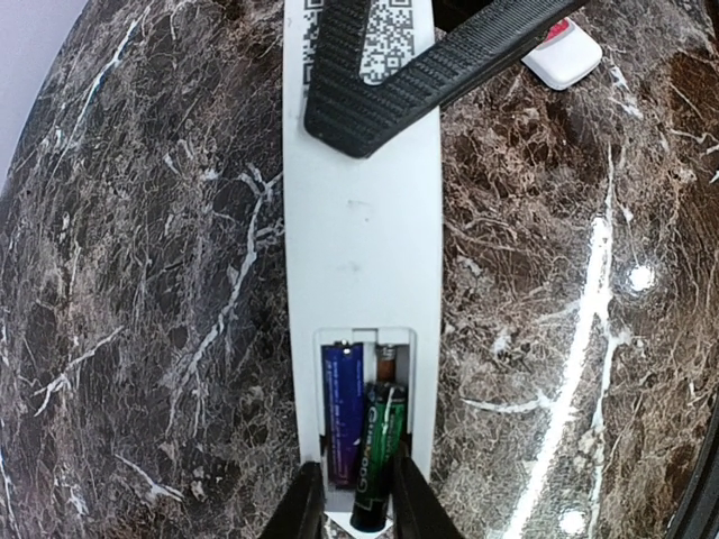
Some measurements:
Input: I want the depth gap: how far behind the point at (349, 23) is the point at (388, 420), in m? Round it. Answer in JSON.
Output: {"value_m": 0.02}
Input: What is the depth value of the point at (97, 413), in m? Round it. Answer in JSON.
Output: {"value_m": 0.25}
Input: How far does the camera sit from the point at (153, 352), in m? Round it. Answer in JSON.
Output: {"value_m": 0.25}
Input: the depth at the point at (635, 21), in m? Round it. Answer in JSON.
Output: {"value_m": 0.20}
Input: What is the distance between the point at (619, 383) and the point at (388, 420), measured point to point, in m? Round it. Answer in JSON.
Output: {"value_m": 0.18}
